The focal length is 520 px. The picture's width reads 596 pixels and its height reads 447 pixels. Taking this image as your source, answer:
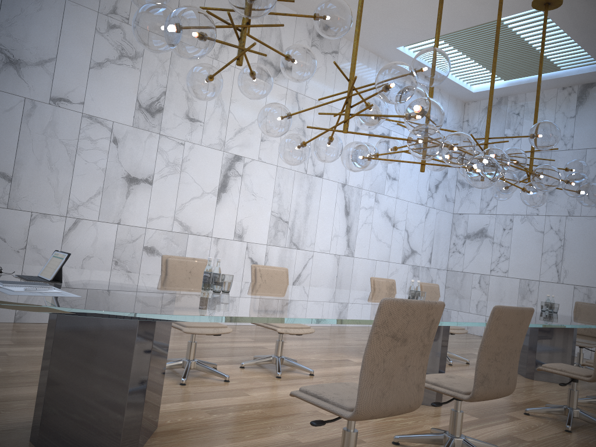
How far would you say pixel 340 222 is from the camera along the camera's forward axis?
907 centimetres

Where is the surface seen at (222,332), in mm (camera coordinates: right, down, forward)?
(-645, 927, 4384)

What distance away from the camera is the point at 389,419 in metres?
3.89

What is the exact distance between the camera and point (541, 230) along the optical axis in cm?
985

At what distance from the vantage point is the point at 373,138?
9552mm

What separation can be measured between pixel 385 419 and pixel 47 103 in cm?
497

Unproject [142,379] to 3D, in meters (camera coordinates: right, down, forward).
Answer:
(-0.81, 0.81, 2.69)

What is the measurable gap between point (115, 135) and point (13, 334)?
261 centimetres

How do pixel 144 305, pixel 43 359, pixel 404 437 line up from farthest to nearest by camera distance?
1. pixel 404 437
2. pixel 43 359
3. pixel 144 305

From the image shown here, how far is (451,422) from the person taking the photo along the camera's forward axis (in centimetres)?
327

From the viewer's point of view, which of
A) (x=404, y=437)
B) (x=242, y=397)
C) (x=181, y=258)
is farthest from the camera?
(x=181, y=258)

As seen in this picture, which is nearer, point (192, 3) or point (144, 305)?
point (144, 305)

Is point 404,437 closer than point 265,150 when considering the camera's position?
Yes

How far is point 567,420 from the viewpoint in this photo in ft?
13.9

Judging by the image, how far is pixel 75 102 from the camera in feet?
20.0

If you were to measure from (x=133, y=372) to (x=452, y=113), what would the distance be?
10036 millimetres

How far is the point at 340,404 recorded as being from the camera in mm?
2450

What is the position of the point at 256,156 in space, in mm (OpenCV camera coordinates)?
(-632, -1012, 7836)

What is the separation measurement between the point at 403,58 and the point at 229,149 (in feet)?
13.4

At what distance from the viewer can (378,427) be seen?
3.65 metres

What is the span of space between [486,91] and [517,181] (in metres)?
5.51

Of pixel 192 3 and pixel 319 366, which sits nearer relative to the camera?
pixel 319 366

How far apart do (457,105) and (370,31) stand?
3594 mm
